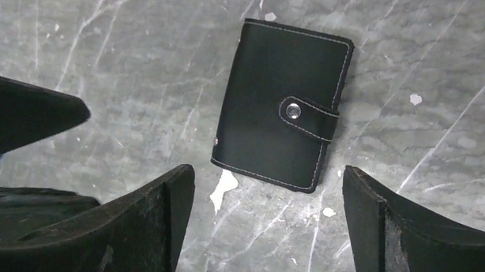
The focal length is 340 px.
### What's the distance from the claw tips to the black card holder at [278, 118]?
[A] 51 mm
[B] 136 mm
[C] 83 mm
[C] 83 mm

